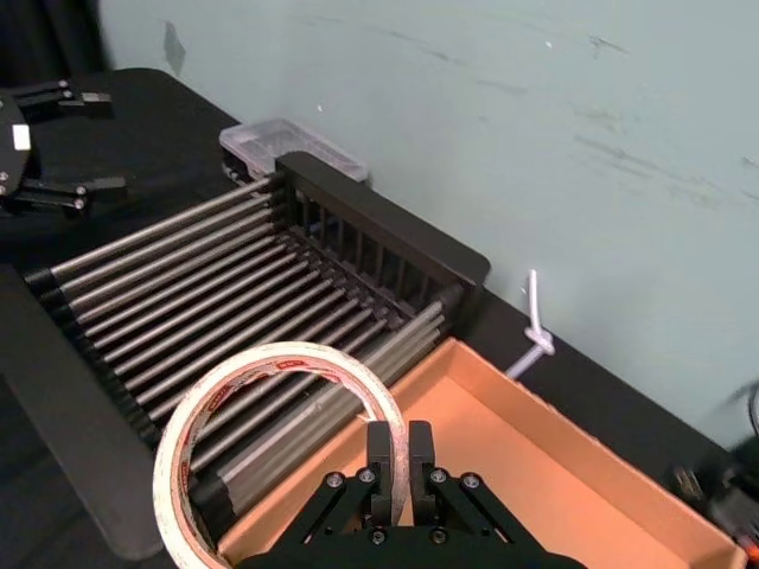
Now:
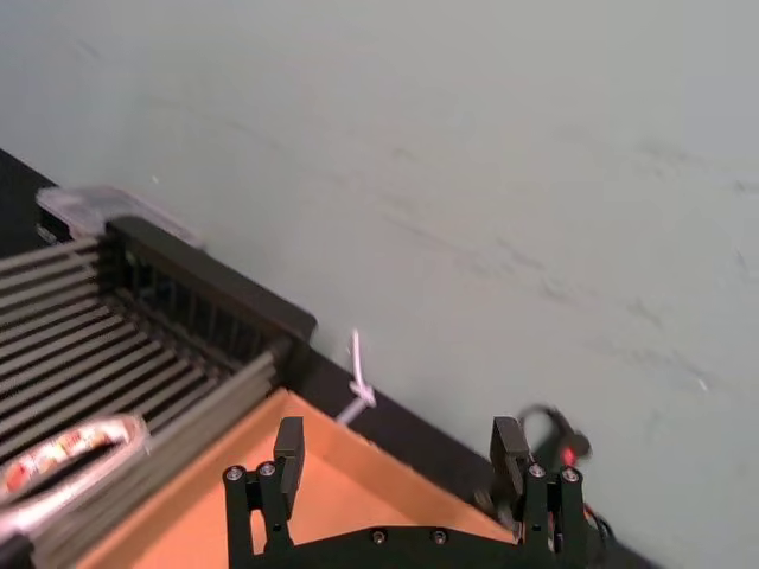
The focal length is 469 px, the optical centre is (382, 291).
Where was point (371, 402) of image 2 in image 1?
[549, 349]
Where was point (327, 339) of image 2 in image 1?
[501, 277]
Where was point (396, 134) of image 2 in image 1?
[599, 24]
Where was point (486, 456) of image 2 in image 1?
[691, 425]
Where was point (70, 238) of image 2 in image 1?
[248, 177]
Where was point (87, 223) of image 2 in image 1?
[261, 161]
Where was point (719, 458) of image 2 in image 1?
out of view
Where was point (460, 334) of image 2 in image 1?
[670, 282]
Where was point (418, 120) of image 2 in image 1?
out of view
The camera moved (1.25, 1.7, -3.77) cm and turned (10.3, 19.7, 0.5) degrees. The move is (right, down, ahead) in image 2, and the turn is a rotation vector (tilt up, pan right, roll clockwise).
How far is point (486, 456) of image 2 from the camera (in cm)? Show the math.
Match in image 1: (691, 425)
Lens distortion: small
Corrected for the turn = (691, 425) rotated by (-10.3, -19.7, -0.5) degrees = (509, 493)
Disparity in y = 493 − 456 = 37 px
Pixels from centre = 493 − 291 = 202 px
Depth = (focal length × move down − pixels from centre × move ahead) ÷ disparity = (469 × 1.7 − 202 × (-3.77)) ÷ 37 = (797.3 − (-761.54)) ÷ 37 = 1558.84 ÷ 37 = 42.1 cm
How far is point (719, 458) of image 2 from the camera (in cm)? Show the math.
Match in image 1: out of view, so can't triangulate
Depth by eye ≈ 33.7 cm
